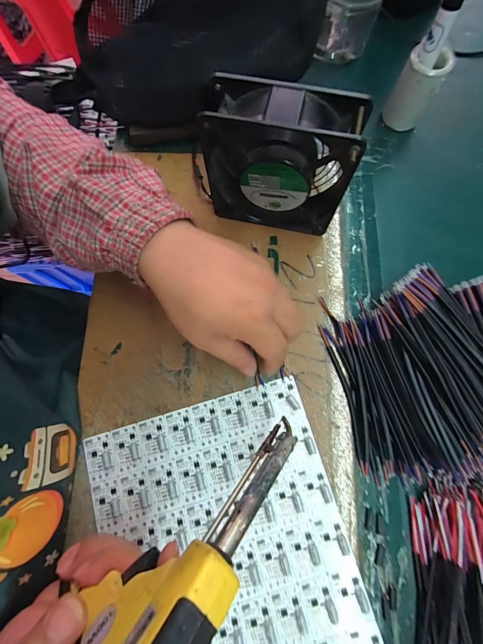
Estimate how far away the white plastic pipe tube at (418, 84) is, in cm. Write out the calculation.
Endpoints: (445, 45), (391, 130)
True size ≈ 10.7 cm
Size in pixels = √((445 − 391)² + (130 − 45)²) = 101 px
Focal length ≈ 280 px
Distance = focal length × true size ÷ size in pixels = 280 × 10.7 ÷ 101 = 29.7 cm
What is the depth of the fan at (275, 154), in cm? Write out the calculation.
Endpoints: (198, 122), (365, 149)
True size ≈ 15.0 cm
Size in pixels = √((365 − 198)² + (149 − 122)²) = 169 px
Distance = focal length × true size ÷ size in pixels = 280 × 15.0 ÷ 169 = 24.9 cm
